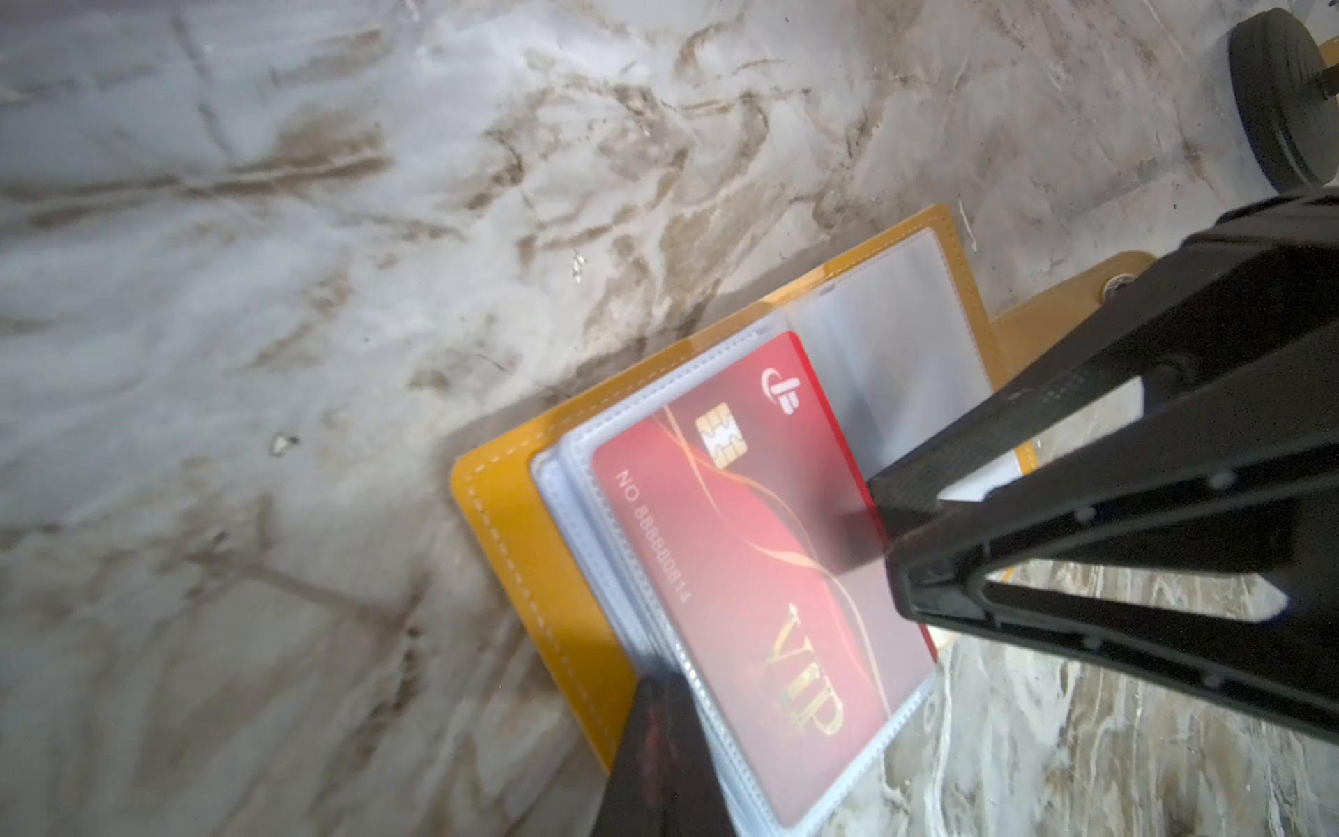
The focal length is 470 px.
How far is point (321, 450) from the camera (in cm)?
8.3
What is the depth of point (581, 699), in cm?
9.0
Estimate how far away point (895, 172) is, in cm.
15.3
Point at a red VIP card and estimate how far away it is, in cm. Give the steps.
Location: (732, 483)
Endpoints: (689, 392), (870, 740)
Apparent span = sqrt((870 - 689)^2 + (740 - 392)^2) = 392 px
Real span: about 8.4 cm
Distance = focal length * real span / apparent span = 470 * 8.4 / 392 = 10.1 cm
